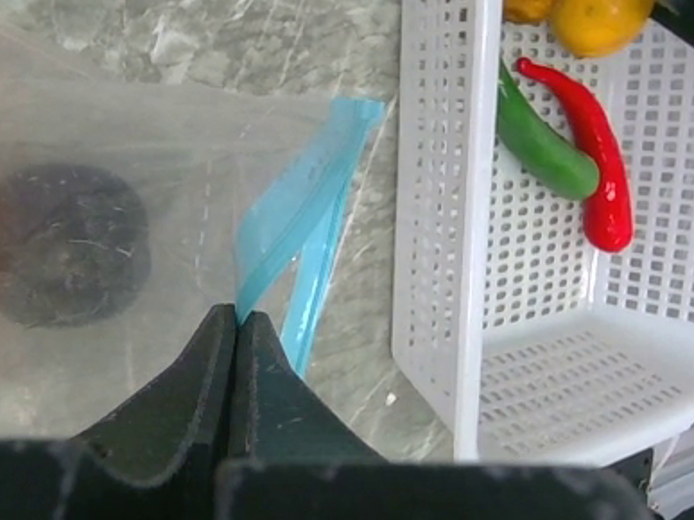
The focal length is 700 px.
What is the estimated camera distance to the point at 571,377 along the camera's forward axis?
496 mm

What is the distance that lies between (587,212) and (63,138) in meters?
0.354

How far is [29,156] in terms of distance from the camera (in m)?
0.302

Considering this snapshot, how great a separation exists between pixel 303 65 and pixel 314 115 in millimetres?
28

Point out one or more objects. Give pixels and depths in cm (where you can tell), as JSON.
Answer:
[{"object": "green pepper", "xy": [544, 138], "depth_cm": 44.3}, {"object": "teal zipper", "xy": [302, 219]}, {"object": "red chili", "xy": [607, 183], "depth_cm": 49.0}, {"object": "dark round fruit", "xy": [69, 242], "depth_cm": 32.1}]

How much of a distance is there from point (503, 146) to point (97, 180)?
0.262 meters

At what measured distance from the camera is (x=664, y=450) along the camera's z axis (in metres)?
0.668

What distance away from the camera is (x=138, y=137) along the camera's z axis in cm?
33.0

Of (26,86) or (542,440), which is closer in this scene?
(26,86)

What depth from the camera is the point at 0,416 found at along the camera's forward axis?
0.318 meters

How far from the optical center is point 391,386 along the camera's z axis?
0.459 meters

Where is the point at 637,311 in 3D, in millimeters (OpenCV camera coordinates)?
(208, 37, 530)

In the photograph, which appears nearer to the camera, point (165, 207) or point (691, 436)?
point (165, 207)

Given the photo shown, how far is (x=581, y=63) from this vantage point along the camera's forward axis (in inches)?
19.45

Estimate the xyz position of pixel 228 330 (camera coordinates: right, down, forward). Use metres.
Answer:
(-0.022, 0.013, 0.128)

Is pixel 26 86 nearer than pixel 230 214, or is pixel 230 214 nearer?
pixel 26 86

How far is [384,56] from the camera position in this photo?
404mm

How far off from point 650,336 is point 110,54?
413 millimetres
